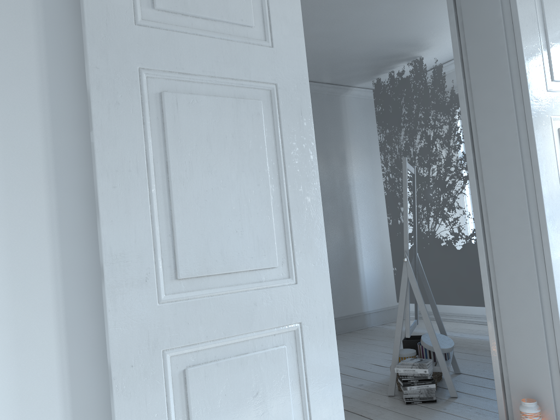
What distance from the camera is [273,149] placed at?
144cm

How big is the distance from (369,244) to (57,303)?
4.86 metres

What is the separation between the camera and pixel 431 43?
4666mm

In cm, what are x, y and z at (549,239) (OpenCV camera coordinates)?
(122, 9, 219)

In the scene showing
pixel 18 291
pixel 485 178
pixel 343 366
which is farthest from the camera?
pixel 343 366

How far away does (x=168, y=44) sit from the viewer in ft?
4.24

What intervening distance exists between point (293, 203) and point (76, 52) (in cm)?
71

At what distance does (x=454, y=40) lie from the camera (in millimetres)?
2555

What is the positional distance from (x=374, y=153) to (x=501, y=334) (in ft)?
12.4

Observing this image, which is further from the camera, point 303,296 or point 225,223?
point 303,296

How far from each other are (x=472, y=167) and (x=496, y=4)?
79 centimetres

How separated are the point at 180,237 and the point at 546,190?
1.77 meters

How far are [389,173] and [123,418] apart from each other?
4.69 meters

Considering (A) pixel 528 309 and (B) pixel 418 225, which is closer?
(A) pixel 528 309

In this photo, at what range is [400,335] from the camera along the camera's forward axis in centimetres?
303

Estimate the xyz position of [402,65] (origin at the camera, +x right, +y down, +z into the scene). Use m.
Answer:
(1.32, -1.64, 5.20)

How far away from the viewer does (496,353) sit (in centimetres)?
245

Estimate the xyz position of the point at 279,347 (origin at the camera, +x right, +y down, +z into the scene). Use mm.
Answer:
(-2, 365, 1375)

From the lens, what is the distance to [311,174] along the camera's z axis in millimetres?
1502

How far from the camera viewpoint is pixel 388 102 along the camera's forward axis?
5.39 metres

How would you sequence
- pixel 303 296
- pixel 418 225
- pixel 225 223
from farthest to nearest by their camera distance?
1. pixel 418 225
2. pixel 303 296
3. pixel 225 223

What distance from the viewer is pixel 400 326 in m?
3.04

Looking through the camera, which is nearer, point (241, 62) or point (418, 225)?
point (241, 62)
